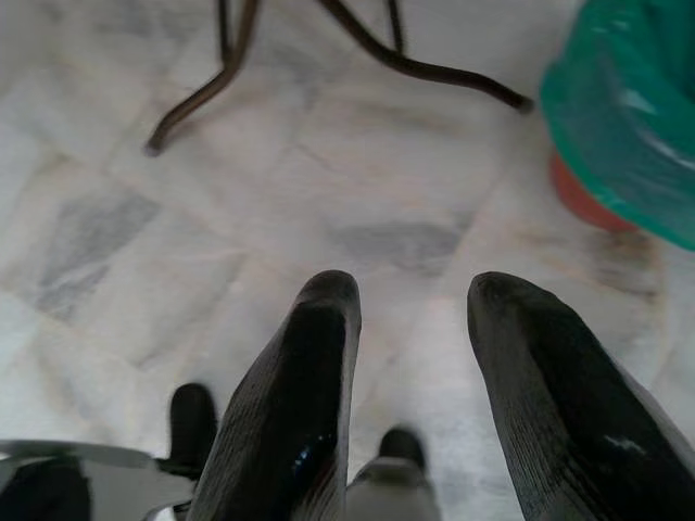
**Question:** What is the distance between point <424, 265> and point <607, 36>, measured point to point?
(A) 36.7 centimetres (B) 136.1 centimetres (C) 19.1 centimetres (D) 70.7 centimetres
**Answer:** (A) 36.7 centimetres

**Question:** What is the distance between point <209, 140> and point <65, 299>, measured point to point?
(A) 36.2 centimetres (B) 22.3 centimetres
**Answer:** (A) 36.2 centimetres

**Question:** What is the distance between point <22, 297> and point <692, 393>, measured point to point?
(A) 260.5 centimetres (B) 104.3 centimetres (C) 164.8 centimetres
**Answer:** (B) 104.3 centimetres

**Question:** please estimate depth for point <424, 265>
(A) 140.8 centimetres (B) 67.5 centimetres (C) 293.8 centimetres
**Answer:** (B) 67.5 centimetres

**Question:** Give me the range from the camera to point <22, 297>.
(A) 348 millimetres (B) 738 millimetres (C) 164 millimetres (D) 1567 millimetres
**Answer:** (B) 738 millimetres

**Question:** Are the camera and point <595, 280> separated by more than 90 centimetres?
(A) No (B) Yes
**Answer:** (A) No

